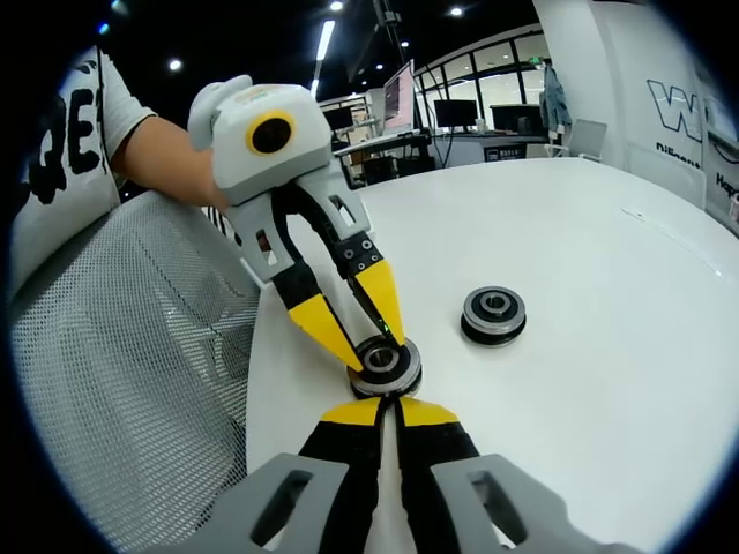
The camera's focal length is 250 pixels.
* **additional distance the surface at (x=407, y=170) beyond the surface at (x=530, y=443):** 236.6 centimeters
* **depth reading for the surface at (x=393, y=367):** 12.5 centimeters
* **d(the surface at (x=262, y=426), the surface at (x=539, y=274)):** 24.7 centimeters
* **the surface at (x=262, y=426) observed depth:** 12.4 centimeters
* **camera depth of the surface at (x=316, y=134):** 12.4 centimeters
